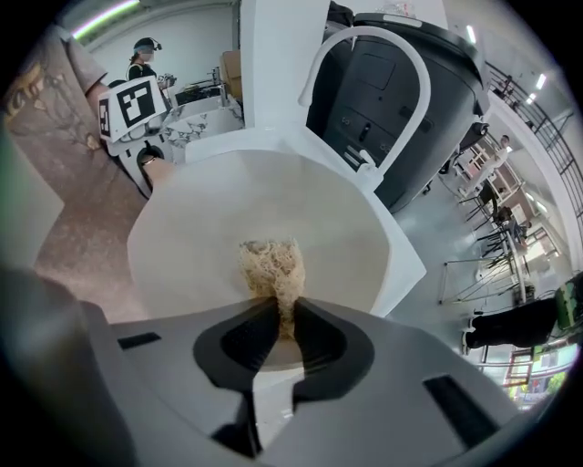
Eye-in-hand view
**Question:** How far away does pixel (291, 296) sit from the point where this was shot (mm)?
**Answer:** 102 mm

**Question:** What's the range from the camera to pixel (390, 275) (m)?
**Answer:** 0.262 m

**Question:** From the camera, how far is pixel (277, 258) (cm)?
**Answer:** 11.1 cm

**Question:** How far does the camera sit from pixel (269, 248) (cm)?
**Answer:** 11.4 cm

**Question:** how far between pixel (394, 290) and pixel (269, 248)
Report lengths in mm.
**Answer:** 305 mm

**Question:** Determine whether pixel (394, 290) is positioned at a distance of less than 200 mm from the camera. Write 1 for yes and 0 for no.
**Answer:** 0

